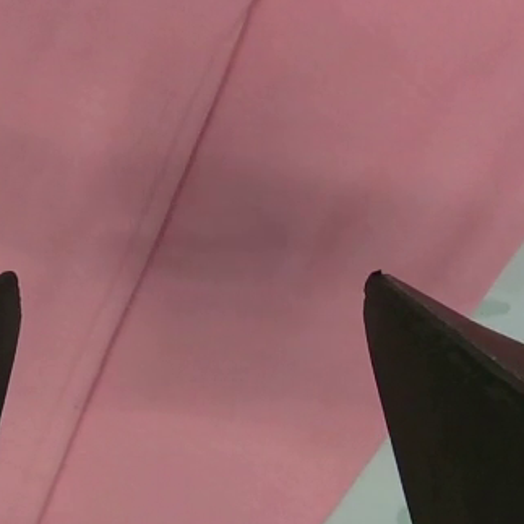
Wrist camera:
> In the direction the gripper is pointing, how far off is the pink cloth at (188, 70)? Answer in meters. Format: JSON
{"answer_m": 0.064}
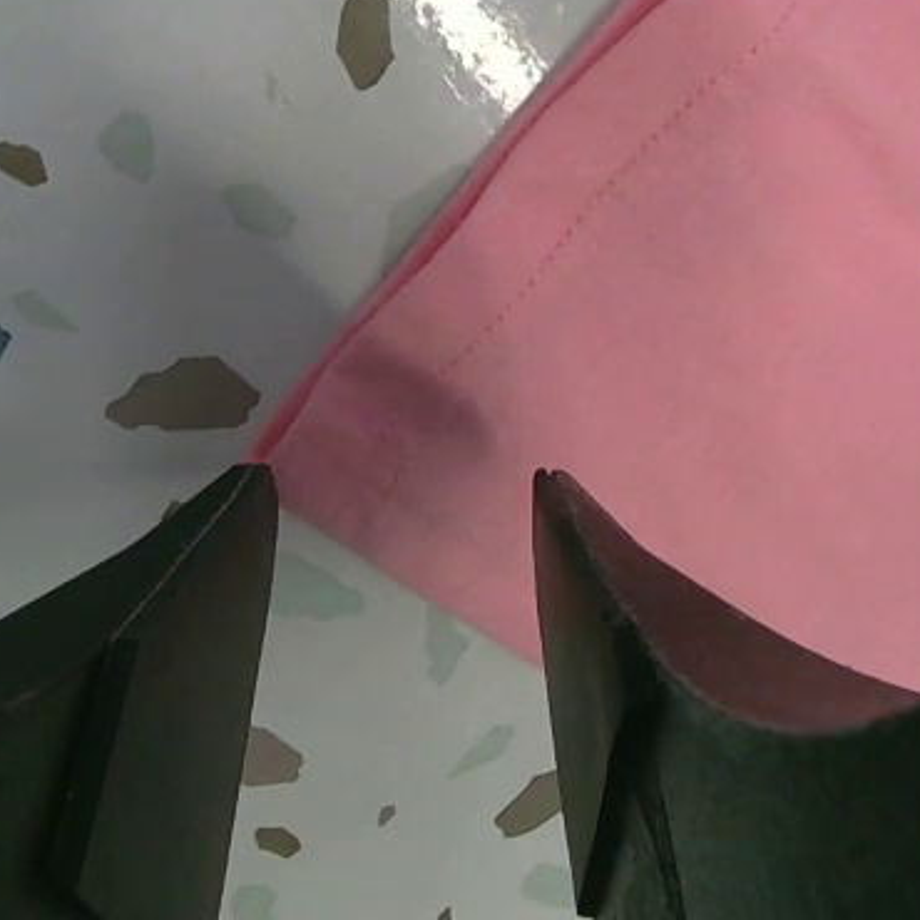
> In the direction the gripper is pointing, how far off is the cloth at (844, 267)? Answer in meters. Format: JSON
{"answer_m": 0.043}
